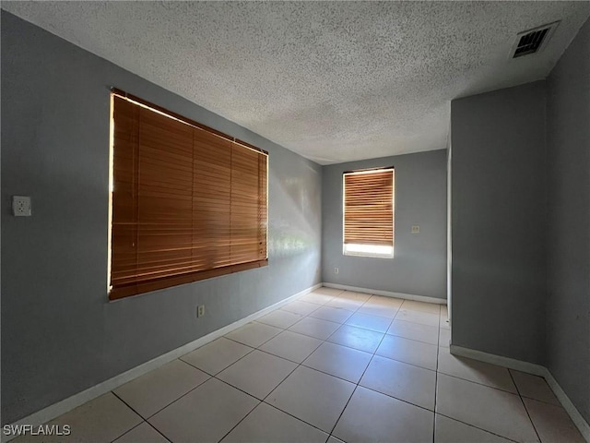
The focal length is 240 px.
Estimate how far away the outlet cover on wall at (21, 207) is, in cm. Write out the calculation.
Endpoints: (21, 195), (21, 216)
Physical span ≈ 12.4 cm
Span in pixels = 216 − 195 = 21 px
Depth = focal length × physical span / span in pixels = 240 × 12.4 / 21 = 141.7 cm
